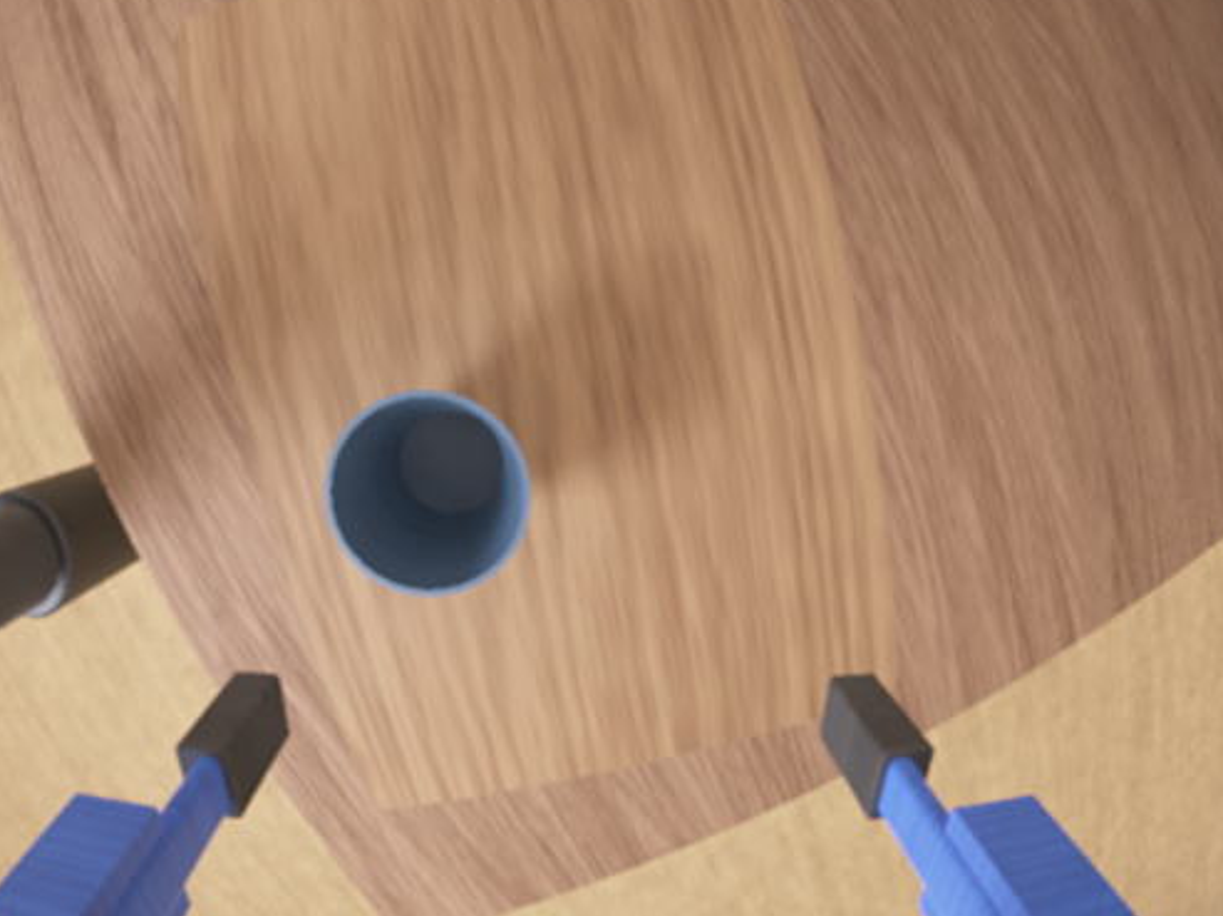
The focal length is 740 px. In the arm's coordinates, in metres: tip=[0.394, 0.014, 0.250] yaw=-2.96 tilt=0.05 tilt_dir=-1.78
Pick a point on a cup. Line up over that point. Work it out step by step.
Cup: at (427, 492)
Where the gripper would land: (546, 466)
Offset right in the picture ≈ -0.067 m
Offset up in the picture ≈ -0.015 m
Picture right, in the arm's axes = (cos(yaw), sin(yaw)) = (cos(-2.96), sin(-2.96)) = (-0.984, -0.181)
Picture up, in the arm's axes = (-sin(yaw), cos(yaw)) = (0.181, -0.984)
Move = offset right × picture right + offset up × picture up = -0.067 × (-0.984, -0.181) + (-0.015) × (0.181, -0.984) = (0.063, 0.027) m
New position = tip + move = (0.394, 0.014) + (0.063, 0.027) = (0.457, 0.041) m
Length of the move = √(0.063² + 0.027²) = 0.069 m
Already lined up (within 0.02 m)? 0.069 ≥ 0.02, so no
